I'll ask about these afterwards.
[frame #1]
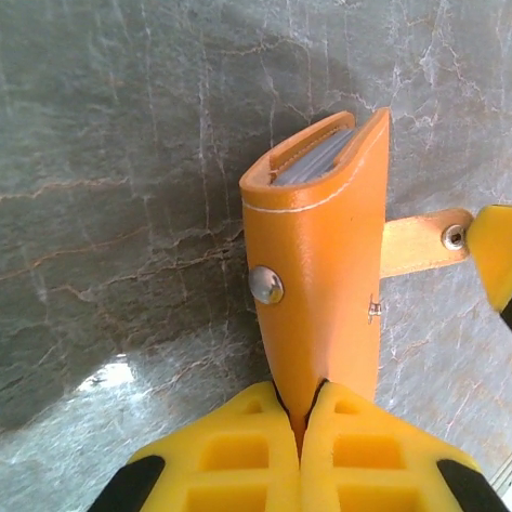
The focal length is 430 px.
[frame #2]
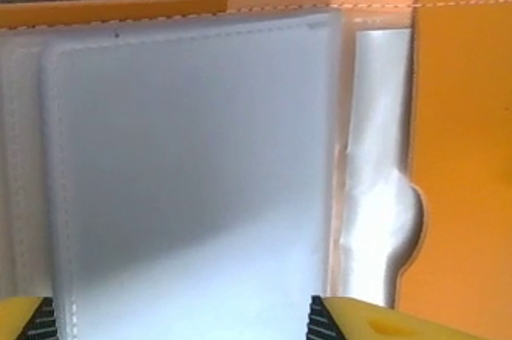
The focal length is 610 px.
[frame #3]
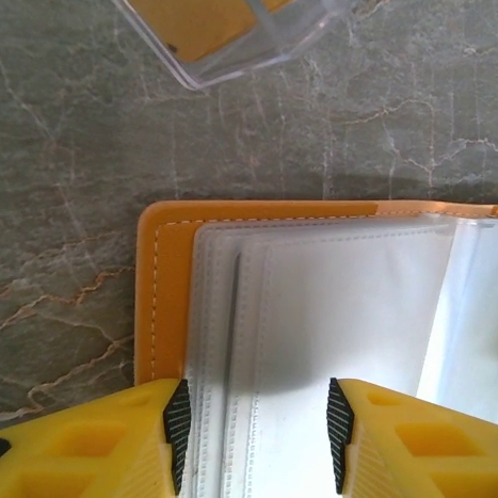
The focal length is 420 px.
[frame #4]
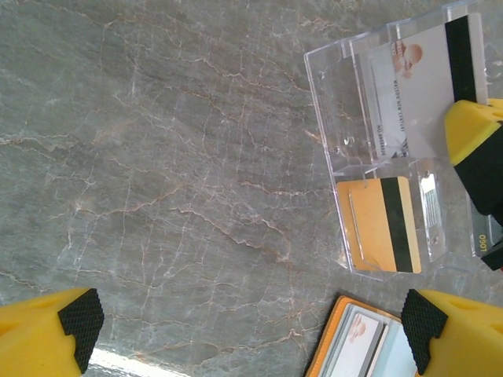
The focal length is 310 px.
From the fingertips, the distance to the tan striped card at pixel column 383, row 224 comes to 7.6 in.
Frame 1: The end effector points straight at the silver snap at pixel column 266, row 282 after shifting 0.2 in to the left and 1.4 in up.
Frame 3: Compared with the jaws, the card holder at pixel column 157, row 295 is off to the left.
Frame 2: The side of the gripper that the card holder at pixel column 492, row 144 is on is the right.
